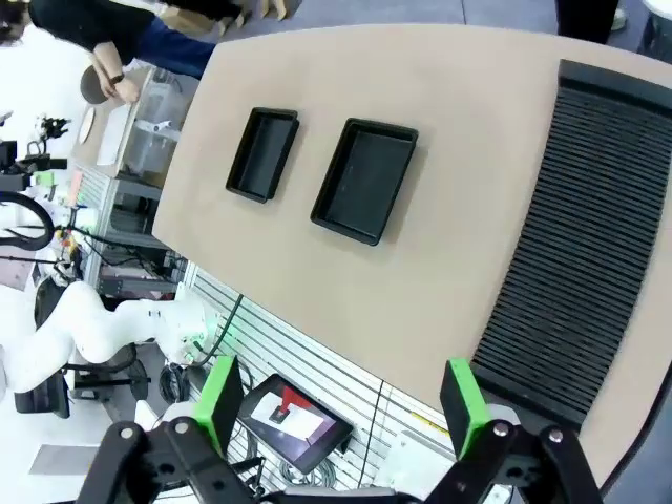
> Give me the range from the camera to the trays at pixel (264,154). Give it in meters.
Looks like 0.759 m.
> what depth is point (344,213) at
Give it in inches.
Point (344,213) sits about 24.8 in away.
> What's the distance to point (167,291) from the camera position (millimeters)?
I'd estimate 2159 mm.
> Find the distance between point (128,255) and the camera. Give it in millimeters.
Somewhere near 2177 mm.
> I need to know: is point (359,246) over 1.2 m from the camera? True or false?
False
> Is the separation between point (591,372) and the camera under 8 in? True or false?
False
